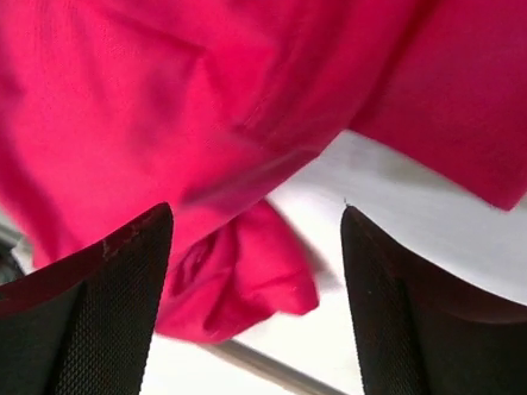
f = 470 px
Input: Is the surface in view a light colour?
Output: Yes
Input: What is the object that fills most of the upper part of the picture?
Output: A pinkish-red cloth
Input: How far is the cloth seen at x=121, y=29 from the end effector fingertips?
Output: about 2.7 inches
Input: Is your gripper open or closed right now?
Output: Open
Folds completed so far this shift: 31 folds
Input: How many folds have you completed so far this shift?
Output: 31 folds
